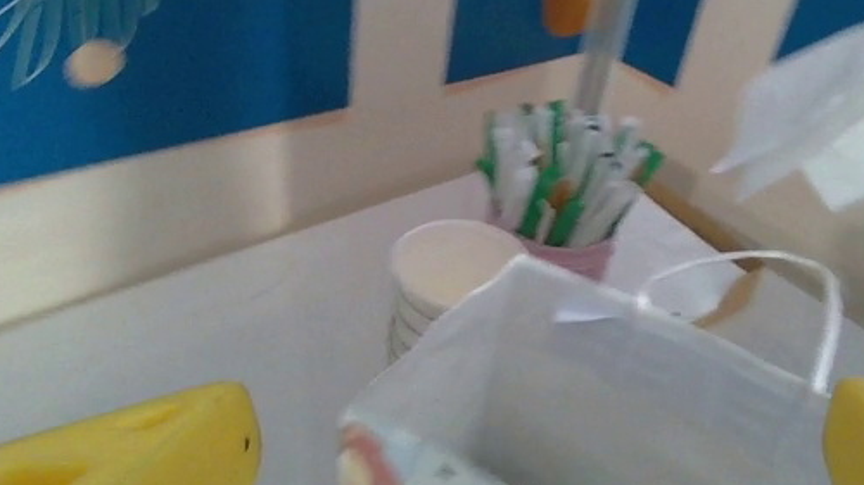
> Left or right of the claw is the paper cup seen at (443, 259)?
That's left.
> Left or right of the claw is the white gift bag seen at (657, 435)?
That's right.
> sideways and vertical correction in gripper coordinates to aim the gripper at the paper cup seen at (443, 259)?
The gripper should go 0.058 meters left and 0.169 meters down.
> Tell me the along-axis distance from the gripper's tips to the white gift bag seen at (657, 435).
0.161 meters in the pointing direction.
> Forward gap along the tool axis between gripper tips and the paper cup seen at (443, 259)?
I'd say 0.291 meters.
